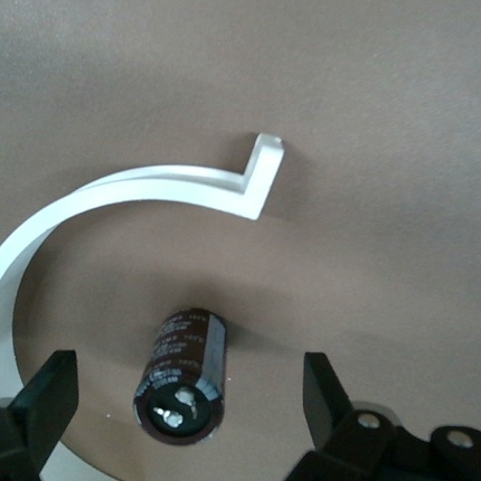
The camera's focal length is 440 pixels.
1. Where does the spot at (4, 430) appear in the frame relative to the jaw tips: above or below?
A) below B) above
A
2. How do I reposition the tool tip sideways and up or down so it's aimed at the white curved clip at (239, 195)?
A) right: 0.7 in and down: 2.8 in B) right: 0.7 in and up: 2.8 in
B
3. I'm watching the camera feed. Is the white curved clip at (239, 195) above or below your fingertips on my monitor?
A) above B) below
A
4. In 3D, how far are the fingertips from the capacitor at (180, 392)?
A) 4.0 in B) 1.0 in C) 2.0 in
B
